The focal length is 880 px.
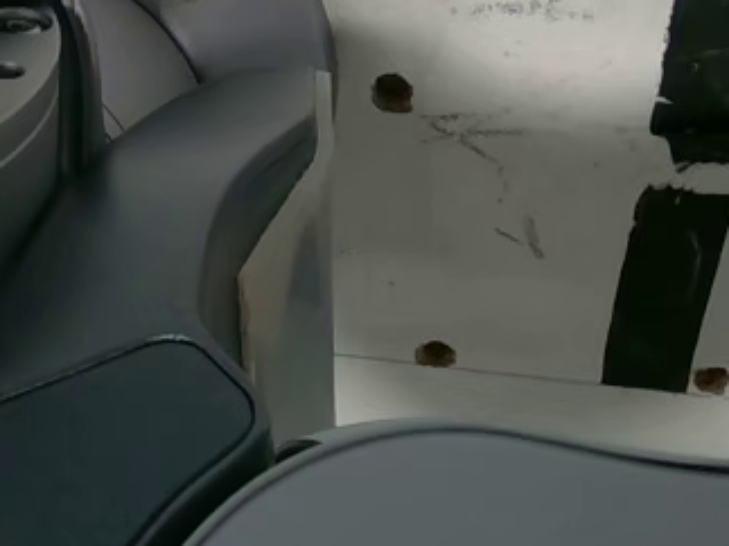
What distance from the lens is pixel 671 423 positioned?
0.715 ft

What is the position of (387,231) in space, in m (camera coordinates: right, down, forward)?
(0.005, -0.010, 0.197)

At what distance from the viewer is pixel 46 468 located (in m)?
0.067

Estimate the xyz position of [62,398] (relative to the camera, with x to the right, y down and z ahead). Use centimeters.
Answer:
(-2.4, 1.0, 7.1)

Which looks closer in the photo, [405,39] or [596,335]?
[405,39]

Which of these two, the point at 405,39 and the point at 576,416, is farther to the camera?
the point at 576,416

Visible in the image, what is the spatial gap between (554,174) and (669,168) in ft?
0.073

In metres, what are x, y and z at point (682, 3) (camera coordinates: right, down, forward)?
(0.058, -0.049, 0.160)

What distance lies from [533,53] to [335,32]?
0.127ft

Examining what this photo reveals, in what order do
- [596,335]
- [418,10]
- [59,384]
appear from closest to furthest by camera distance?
[59,384] → [418,10] → [596,335]

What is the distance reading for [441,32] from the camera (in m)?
0.169

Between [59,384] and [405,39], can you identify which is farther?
[405,39]

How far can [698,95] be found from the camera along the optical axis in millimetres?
170

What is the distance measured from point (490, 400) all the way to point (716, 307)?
0.186 feet

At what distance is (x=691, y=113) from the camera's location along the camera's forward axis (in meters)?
0.172

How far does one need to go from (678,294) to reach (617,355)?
0.83 inches

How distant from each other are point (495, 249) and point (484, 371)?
0.036 m

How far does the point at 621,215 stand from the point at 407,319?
54mm

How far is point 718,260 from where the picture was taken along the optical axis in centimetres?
19.1

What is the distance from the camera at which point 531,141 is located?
0.180 m

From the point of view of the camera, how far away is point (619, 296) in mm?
200

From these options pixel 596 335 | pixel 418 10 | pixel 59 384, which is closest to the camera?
pixel 59 384

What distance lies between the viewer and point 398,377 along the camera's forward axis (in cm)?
22.3
